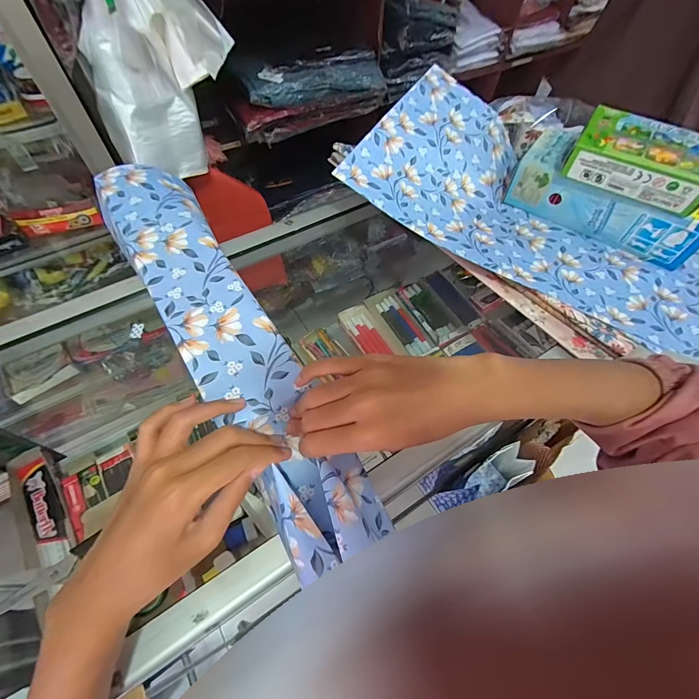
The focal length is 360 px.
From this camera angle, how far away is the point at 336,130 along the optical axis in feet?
3.401

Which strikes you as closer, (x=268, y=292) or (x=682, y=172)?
(x=682, y=172)

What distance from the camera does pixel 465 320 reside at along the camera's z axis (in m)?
0.670

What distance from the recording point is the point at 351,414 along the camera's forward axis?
224 mm

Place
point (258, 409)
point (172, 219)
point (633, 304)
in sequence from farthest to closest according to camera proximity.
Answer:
point (633, 304)
point (172, 219)
point (258, 409)

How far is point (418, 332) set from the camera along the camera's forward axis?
66.8 cm

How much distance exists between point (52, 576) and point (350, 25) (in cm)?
117.7

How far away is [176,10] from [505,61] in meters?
1.056

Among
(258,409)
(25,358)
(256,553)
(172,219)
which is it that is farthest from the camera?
(25,358)

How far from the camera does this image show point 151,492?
0.668 feet

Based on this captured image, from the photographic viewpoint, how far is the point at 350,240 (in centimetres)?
141.7

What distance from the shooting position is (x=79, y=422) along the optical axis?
4.030 ft

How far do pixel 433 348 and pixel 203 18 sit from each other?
63.7 cm

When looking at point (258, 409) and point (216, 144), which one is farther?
point (216, 144)

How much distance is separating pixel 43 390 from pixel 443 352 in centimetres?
116.2

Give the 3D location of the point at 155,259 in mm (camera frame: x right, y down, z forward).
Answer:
(-181, -83, 337)

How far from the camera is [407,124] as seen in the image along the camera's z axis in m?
0.484

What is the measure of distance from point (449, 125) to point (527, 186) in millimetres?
137

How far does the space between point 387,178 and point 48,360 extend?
45.65 inches

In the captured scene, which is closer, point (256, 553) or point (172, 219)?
point (256, 553)

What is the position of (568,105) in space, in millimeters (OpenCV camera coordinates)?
(311, -346, 512)

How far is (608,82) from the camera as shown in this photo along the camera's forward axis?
1.717 ft

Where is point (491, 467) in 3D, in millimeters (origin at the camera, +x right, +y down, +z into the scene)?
(488, 404, 1202)
